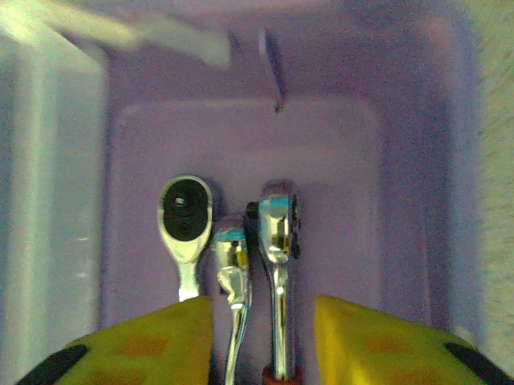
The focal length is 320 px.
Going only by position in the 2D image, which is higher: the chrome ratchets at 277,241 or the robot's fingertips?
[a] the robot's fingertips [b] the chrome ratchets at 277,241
b
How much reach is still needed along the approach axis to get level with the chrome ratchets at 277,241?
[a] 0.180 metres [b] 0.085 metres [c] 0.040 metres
c
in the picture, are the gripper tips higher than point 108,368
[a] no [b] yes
b
